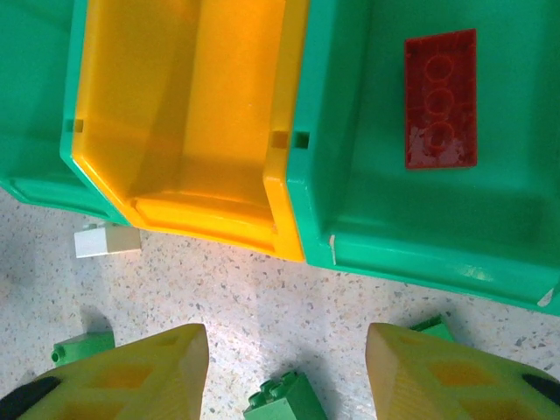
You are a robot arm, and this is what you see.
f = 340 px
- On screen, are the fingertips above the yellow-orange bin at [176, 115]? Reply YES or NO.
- NO.
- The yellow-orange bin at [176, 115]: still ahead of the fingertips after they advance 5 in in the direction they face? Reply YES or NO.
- YES.
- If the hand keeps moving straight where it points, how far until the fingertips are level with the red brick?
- Approx. 4.0 in.
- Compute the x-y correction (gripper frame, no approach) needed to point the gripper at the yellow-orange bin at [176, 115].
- 2.9 in left; 1.2 in up.
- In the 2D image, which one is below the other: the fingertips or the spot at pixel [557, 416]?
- The spot at pixel [557, 416].
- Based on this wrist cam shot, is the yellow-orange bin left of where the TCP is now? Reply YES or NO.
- YES.
